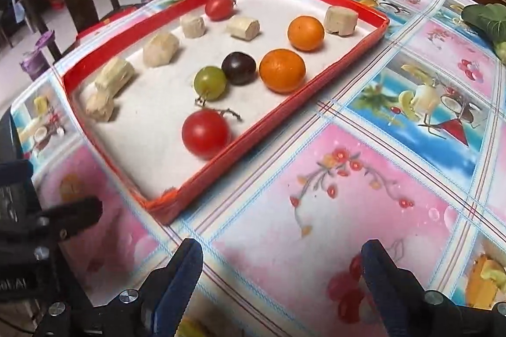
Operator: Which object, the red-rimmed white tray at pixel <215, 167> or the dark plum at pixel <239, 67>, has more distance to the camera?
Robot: The dark plum
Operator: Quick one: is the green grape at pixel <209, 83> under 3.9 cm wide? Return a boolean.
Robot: True
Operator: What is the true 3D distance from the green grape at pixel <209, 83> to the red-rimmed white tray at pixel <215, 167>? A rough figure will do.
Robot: 8 cm
